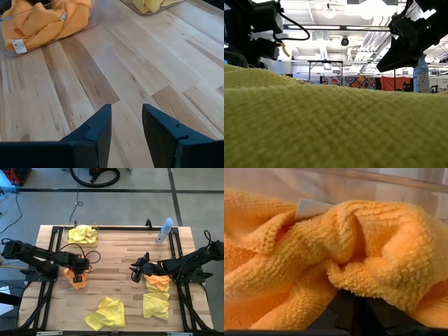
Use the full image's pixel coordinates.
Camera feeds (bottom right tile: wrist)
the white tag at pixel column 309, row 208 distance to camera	9.3 centimeters
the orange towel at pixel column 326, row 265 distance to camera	9.1 centimeters
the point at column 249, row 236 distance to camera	8.8 centimeters
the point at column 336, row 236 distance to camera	8.5 centimeters
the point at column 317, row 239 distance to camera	8.6 centimeters
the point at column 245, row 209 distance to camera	9.2 centimeters
